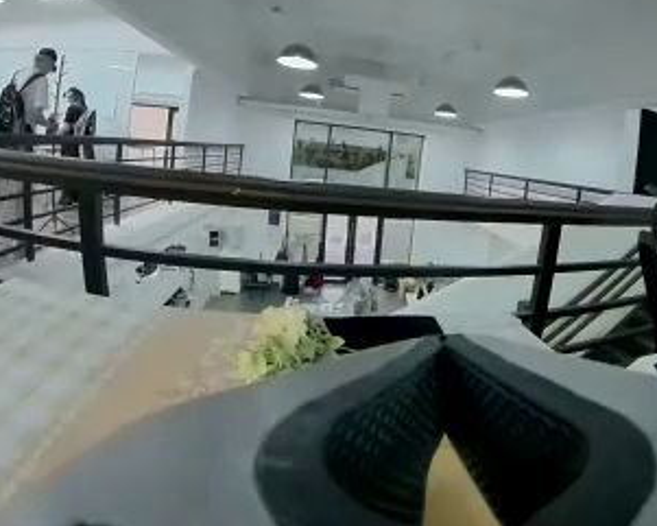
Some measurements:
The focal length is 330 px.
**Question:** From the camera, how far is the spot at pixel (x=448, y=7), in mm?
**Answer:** 3534 millimeters

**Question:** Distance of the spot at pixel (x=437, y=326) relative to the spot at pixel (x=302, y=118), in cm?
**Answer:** 661.1 centimeters

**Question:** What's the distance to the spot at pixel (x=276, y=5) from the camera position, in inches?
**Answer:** 174.1 inches

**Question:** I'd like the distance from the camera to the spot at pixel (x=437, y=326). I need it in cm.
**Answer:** 69.7 centimeters

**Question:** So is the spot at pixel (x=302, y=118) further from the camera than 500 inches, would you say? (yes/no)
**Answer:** no

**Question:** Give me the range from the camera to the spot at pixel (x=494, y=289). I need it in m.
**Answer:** 2.507 meters

